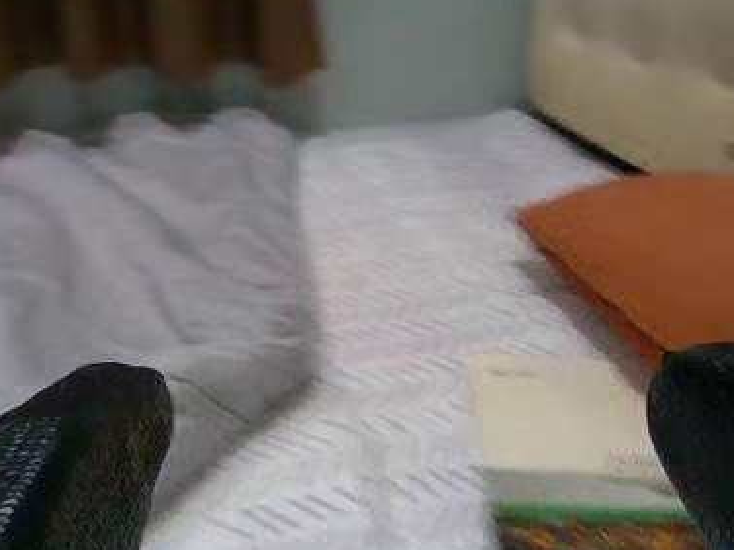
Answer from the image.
From where this photo was taken, how far away is the book at (584, 480)? Tell me briefly.
0.54 meters from the camera.
Estimate, in the real 3D scene, the distance from the book at (584, 480) to point (470, 431). Tell me briefly.
Estimated: 0.09 meters.
Which is closer: point (110, 214), point (235, 547)? Tell me briefly.
Point (235, 547) is nearer.
Is it the case that point (478, 539) lies farther from the camera than point (623, 386)? Return a boolean.
false
If I'm looking through this camera, how far away is point (241, 267)? Tell me briefly.
Looks like 0.79 meters.
If I'm looking through this camera, how far away is point (470, 431)? Tell me briefly.
0.59 meters.
So how far away from us is point (296, 339) in this picture? Tell me briefly.
It's about 0.62 meters away.
Distance from point (623, 386) to point (296, 339)? Tell me briefly.
Best guess: 0.27 meters.
